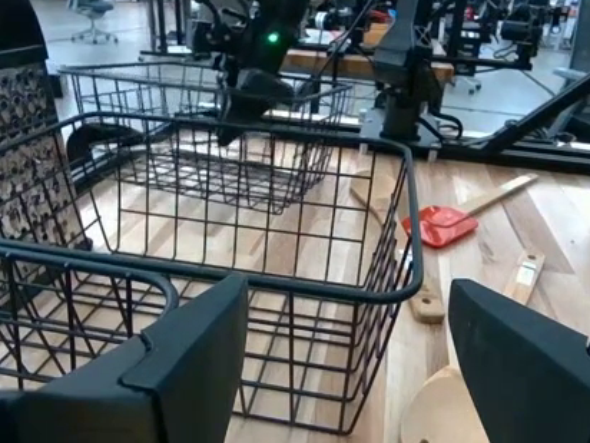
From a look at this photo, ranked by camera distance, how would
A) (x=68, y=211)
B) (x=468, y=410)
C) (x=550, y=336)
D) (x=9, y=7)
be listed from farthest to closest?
(x=68, y=211) > (x=9, y=7) > (x=468, y=410) > (x=550, y=336)

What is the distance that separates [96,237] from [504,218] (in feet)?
1.591

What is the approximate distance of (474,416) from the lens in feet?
0.981

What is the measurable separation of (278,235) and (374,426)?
0.881ft

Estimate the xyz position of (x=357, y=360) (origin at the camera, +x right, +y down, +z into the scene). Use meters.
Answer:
(0.047, 0.106, 0.350)

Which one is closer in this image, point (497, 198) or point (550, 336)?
point (550, 336)

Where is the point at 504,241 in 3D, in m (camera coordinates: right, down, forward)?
(0.241, 0.023, 0.523)

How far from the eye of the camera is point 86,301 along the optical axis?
404mm

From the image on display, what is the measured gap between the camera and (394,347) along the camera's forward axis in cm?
36.5

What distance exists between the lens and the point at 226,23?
1.643 ft

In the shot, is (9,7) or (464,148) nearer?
(9,7)

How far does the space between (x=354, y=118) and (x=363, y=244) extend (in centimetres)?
45.5

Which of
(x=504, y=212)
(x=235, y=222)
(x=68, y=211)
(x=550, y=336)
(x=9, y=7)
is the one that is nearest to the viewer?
(x=550, y=336)

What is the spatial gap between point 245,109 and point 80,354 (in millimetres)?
298

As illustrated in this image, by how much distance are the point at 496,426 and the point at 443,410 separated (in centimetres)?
24.2

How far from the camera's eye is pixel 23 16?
14.00 inches

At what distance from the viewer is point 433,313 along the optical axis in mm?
387

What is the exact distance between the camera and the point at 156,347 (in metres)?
0.071

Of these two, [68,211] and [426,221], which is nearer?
[68,211]

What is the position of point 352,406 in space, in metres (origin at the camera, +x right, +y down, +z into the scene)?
(0.039, 0.125, 0.311)

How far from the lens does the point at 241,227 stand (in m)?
0.495

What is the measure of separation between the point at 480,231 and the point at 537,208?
4.91 inches

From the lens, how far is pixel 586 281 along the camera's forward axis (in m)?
0.456
